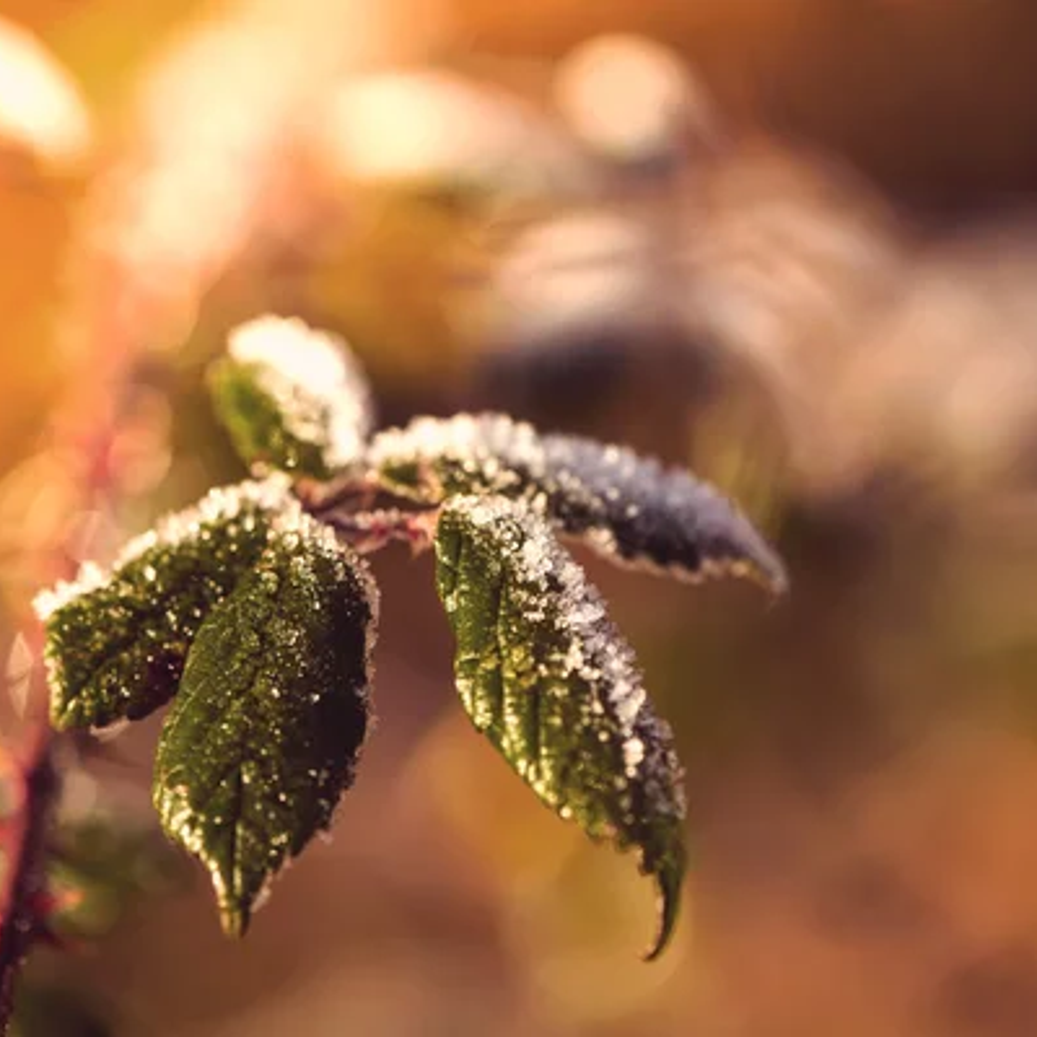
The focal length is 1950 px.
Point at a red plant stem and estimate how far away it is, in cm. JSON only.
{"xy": [16, 893], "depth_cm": 18.9}
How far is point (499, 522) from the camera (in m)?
0.18
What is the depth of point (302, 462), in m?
0.20
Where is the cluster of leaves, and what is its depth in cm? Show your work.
Position in the image: (312, 615)
Opposite edges: (47, 631), (784, 584)
Size in the image = √((784 − 47)² + (631 − 584)²) = 738 px
Physical size ≈ 6.7 cm
Distance = focal length × physical size ÷ size in the image = 1950 × 6.7 ÷ 738 = 17.7 cm
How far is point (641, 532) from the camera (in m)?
0.19
